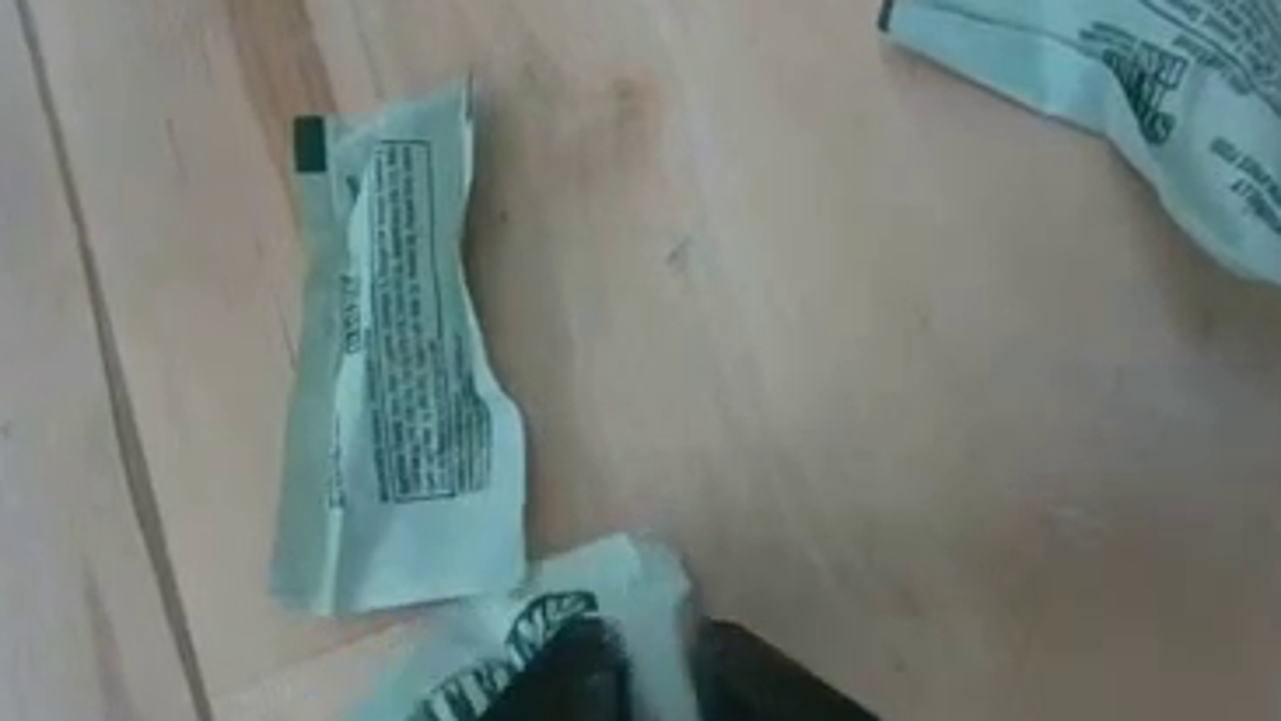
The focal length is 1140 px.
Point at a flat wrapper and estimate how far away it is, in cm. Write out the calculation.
Position in the image: (386, 390)
Opposite edges: (399, 106), (399, 607)
Size in pixels = 607 - 106 = 501 px
Physical size ~ 6.1 cm
Distance = focal length * physical size / size in pixels = 1140 * 6.1 / 501 = 13.9 cm
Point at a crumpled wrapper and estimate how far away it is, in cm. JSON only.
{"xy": [645, 589], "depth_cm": 11.7}
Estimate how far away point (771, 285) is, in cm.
12.1
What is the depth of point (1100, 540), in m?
0.107
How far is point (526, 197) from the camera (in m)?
0.133
